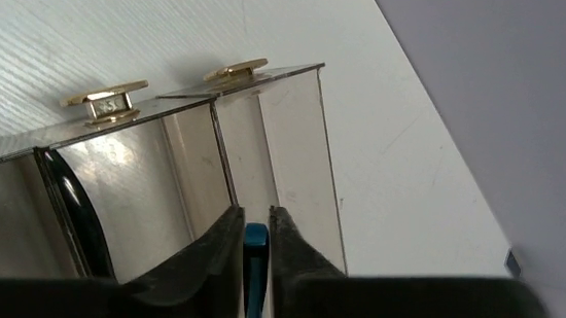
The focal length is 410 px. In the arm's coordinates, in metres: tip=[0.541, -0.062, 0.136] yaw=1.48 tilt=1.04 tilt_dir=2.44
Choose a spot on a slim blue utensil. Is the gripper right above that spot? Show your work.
Slim blue utensil: at (255, 299)
Going straight down, the gripper lands at: (121, 184)
Offset right in the image ≈ -0.010 m (measured in the arm's xy plane; from this camera angle, the point appears right of the landing spot)
Offset up in the image ≈ -0.027 m
Image right, in the arm's axes = (cos(yaw), sin(yaw)) = (cos(1.48), sin(1.48)) = (0.091, 0.996)
Image up, in the arm's axes = (-sin(yaw), cos(yaw)) = (-0.996, 0.091)
Move = offset right × image right + offset up × image up = -0.010 × (0.091, 0.996) + (-0.027) × (-0.996, 0.091) = (0.026, -0.012) m
New position = tip + move = (0.541, -0.062) + (0.026, -0.012) = (0.567, -0.074) m
Length of the move = √(0.026² + (-0.012)²) = 0.029 m
Lined up (within 0.02 m)? 0.029 ≥ 0.02, so no
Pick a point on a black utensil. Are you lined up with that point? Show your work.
Black utensil: at (73, 217)
Going straight down, the gripper lands at: (121, 184)
Offset right in the image ≈ -0.030 m
Offset up in the image ≈ -0.014 m
Image right, in the arm's axes = (cos(yaw), sin(yaw)) = (cos(1.48), sin(1.48)) = (0.091, 0.996)
Image up, in the arm's axes = (-sin(yaw), cos(yaw)) = (-0.996, 0.091)
Move = offset right × image right + offset up × image up = -0.030 × (0.091, 0.996) + (-0.014) × (-0.996, 0.091) = (0.011, -0.031) m
New position = tip + move = (0.541, -0.062) + (0.011, -0.031) = (0.552, -0.093) m
Length of the move = √(0.011² + (-0.031)²) = 0.033 m
Lined up (within 0.02 m)? 0.033 ≥ 0.02, so no
